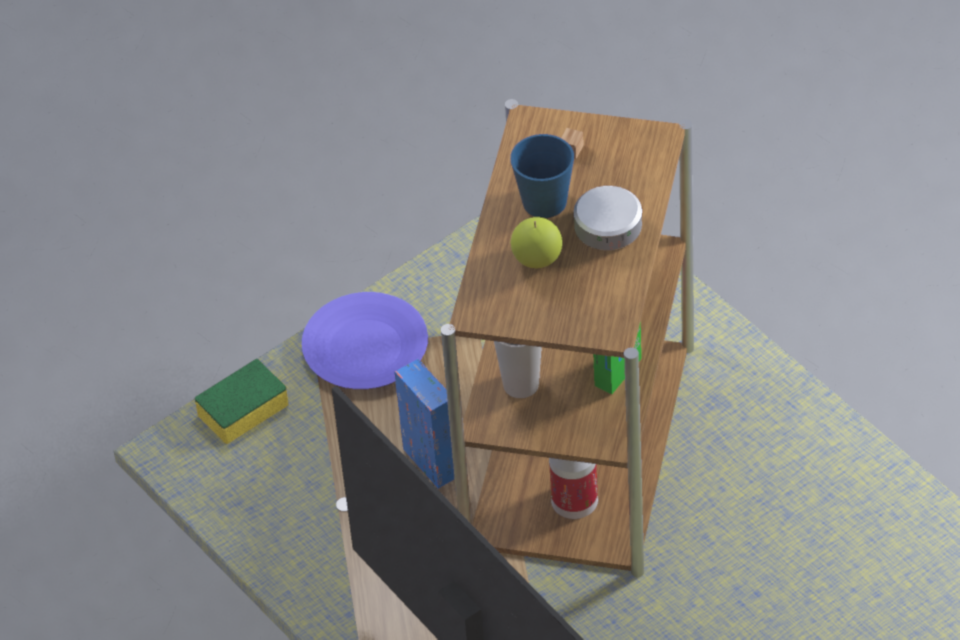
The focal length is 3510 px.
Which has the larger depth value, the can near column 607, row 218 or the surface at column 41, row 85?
the surface at column 41, row 85

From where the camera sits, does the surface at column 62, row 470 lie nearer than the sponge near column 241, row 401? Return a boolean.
false

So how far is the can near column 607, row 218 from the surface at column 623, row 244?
0.04 metres

